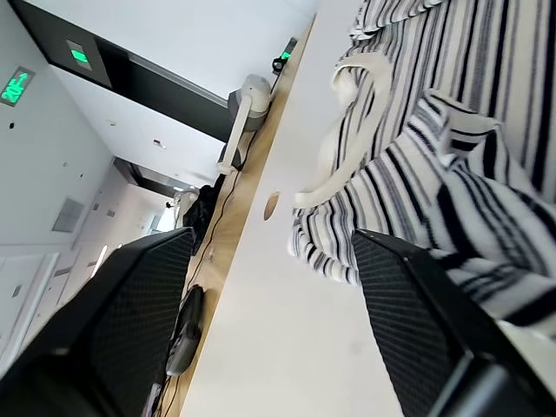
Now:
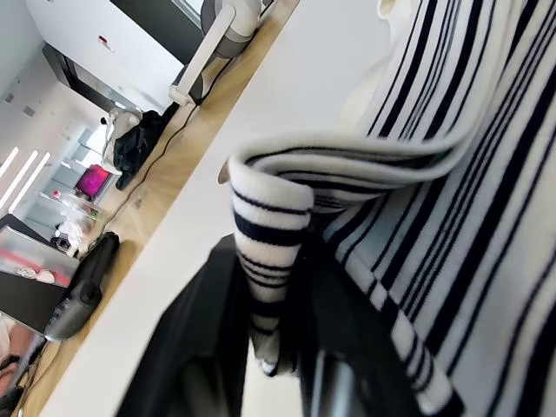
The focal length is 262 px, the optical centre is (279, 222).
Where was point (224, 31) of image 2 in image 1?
[247, 114]
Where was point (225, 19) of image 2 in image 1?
[246, 105]
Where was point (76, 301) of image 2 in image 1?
[184, 337]
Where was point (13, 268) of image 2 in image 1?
hidden
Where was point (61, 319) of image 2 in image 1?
[176, 354]
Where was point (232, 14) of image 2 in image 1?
[250, 100]
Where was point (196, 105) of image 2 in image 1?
[238, 171]
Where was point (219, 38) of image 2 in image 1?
[244, 119]
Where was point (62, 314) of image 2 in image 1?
[176, 350]
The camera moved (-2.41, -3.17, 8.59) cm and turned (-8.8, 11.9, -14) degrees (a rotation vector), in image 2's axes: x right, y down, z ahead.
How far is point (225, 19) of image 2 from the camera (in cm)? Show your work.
Same point in image 1: (246, 105)
Lens distortion: small
Corrected for the turn = (246, 105) rotated by (8.8, -11.9, 14) degrees = (222, 35)
Parallax in y = 35 - 19 = 16 px
Pixels from centre = 35 - 222 = -187 px
Depth = (focal length * move down - pixels from centre * move ahead) / parallax = (262 * (-3.17) - (-187) * 8.59) / 16 = (-830.54 - (-1606.33)) / 16 = 775.79 / 16 = 48.5 cm
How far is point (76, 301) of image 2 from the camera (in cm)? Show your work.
Same point in image 1: (184, 337)
Lens distortion: small
Corrected for the turn = (184, 337) rotated by (8.8, -11.9, 14) degrees = (101, 268)
Parallax in y = 268 - 301 = -33 px
Pixels from centre = 268 - 222 = 46 px
Depth = (focal length * move down - pixels from centre * move ahead) / parallax = (262 * (-3.17) - 46 * 8.59) / (-33) = (-830.54 - 395.14) / (-33) = -1225.68 / (-33) = 37.1 cm
